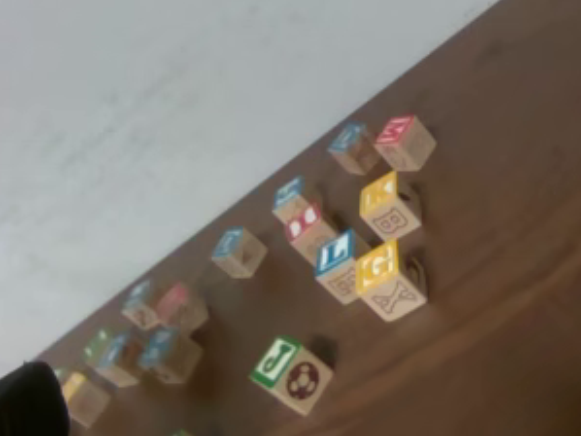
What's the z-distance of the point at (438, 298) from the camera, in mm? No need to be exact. 355 mm
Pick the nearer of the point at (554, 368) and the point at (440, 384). the point at (554, 368)
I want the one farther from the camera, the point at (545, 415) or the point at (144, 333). the point at (144, 333)
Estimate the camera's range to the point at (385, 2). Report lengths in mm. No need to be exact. 556 mm
